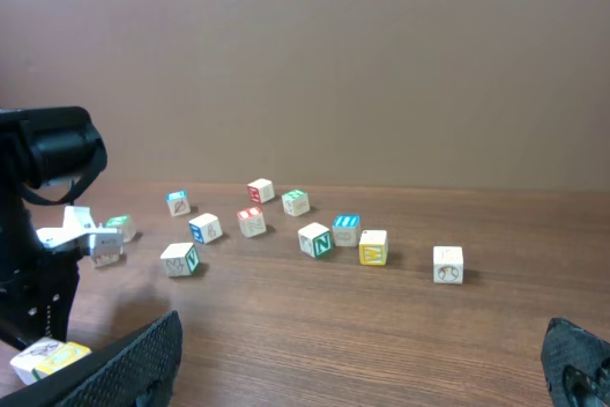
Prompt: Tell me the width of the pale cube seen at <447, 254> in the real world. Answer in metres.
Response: about 0.030 m

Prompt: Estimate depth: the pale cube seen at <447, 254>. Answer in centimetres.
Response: about 39.8 cm

